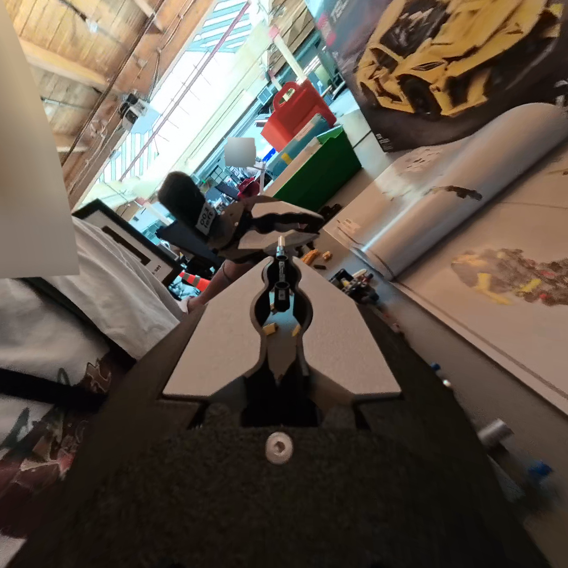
Relative to the camera, the point at (x=120, y=15) sits at a depth of 332 centimetres.
The estimated depth of the point at (x=163, y=41) from the camera is 389 centimetres.
In camera coordinates, the point at (x=295, y=309) has a depth of 11 centimetres.
The distance between the camera and the point at (x=436, y=513) comes out to 4 centimetres.
The distance between the camera and the point at (x=253, y=197) comes out to 32 centimetres.
Of the point at (x=355, y=369) and the point at (x=63, y=60), the camera is farther from the point at (x=63, y=60).
